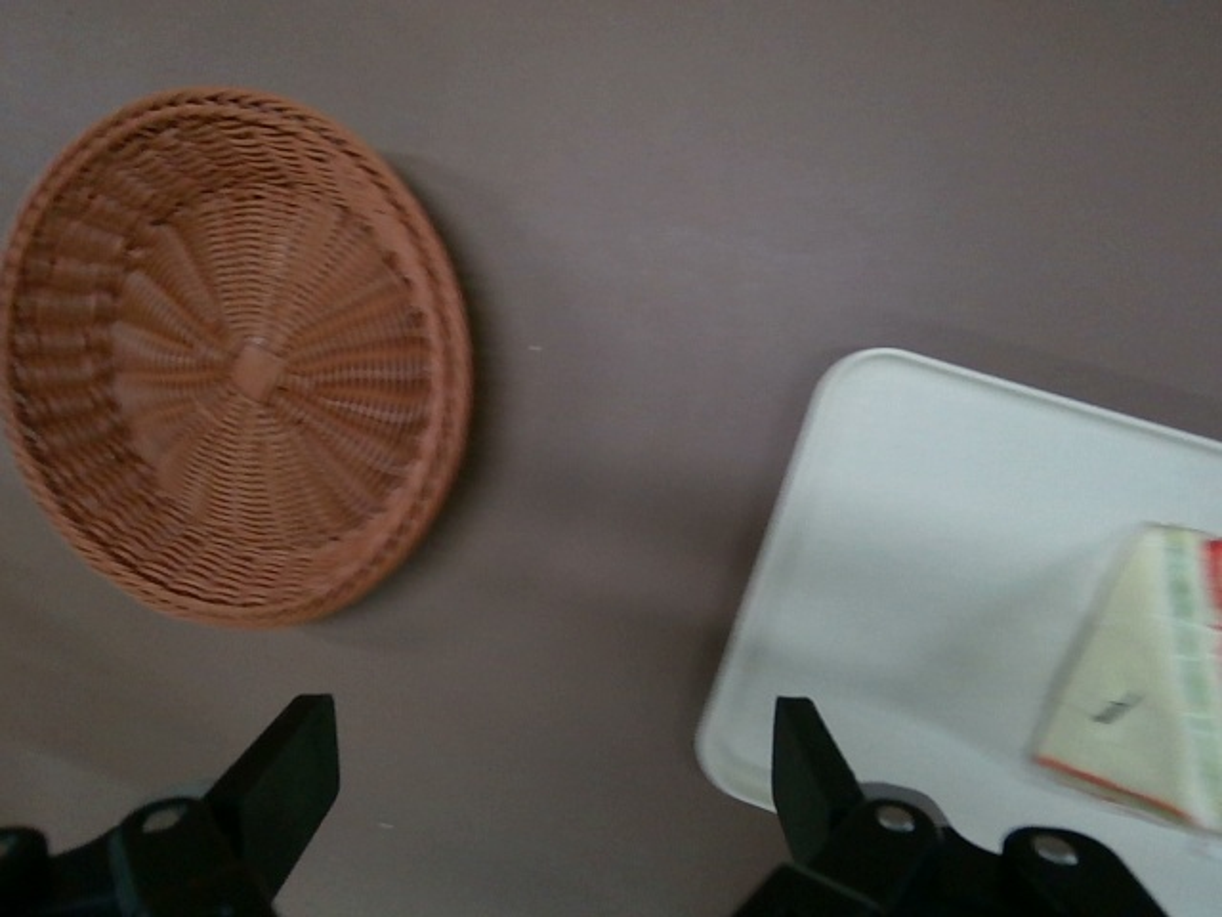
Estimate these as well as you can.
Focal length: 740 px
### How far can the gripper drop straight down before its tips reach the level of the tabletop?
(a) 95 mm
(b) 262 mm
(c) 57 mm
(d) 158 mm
(b)

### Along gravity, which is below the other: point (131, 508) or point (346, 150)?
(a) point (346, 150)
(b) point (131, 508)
(b)

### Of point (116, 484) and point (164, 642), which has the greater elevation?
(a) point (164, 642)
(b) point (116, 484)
(b)

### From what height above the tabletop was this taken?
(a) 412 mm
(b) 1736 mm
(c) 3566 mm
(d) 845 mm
(a)

